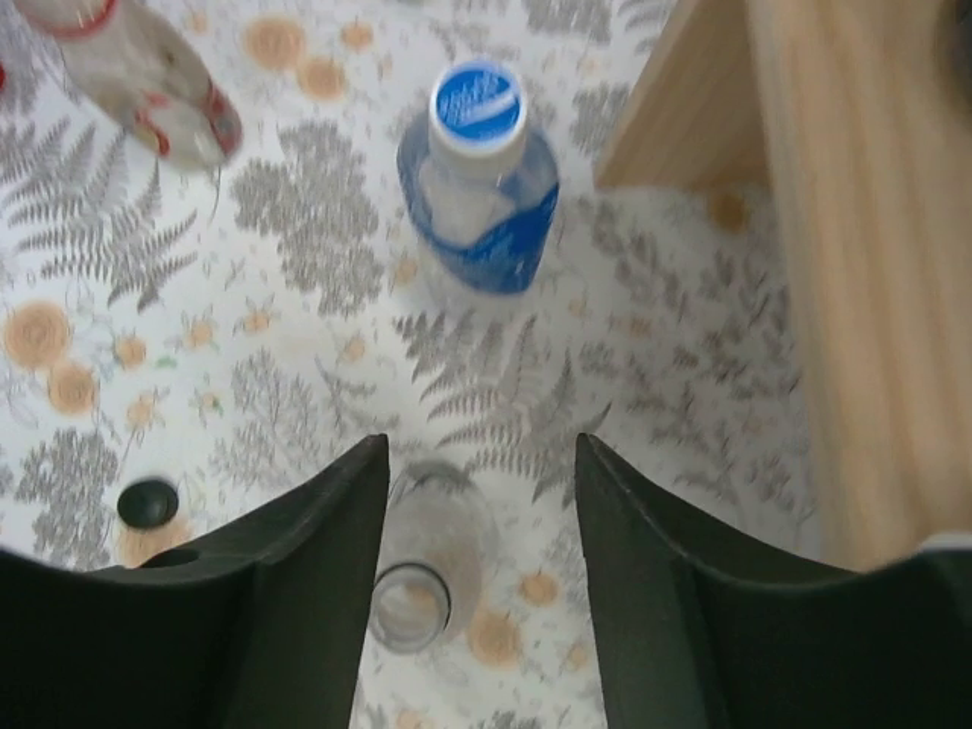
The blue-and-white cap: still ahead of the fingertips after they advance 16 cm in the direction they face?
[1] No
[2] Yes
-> [1]
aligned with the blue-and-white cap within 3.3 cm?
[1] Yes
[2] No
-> [2]
